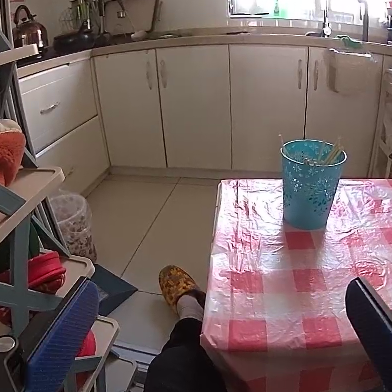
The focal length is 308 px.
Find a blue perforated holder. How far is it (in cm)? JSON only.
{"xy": [312, 190], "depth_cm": 57.4}
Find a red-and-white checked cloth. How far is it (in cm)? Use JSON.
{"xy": [327, 288], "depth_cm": 48.4}
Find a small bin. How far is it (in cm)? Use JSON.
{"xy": [72, 218], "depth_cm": 100.0}
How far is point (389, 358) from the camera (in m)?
0.073
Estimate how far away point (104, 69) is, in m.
1.470
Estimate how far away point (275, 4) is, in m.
1.665
